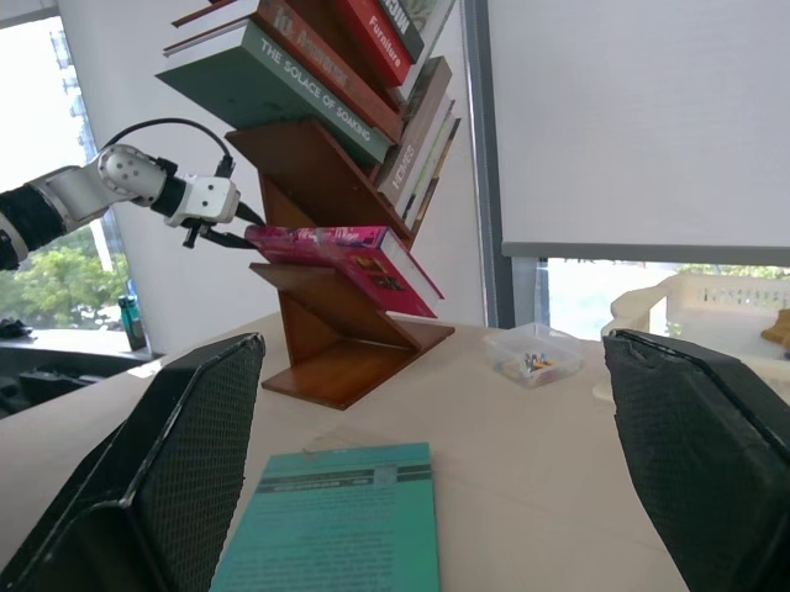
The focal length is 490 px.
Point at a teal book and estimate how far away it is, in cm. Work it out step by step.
Pixel: (341, 521)
Endpoints: (242, 518), (435, 518)
Size in pixels = 435 − 242 = 193 px
Actual size ≈ 16.2 cm
Depth = focal length × actual size ÷ size in pixels = 490 × 16.2 ÷ 193 = 41.1 cm
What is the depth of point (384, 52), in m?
0.578
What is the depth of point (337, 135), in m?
0.555
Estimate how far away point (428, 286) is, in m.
0.587
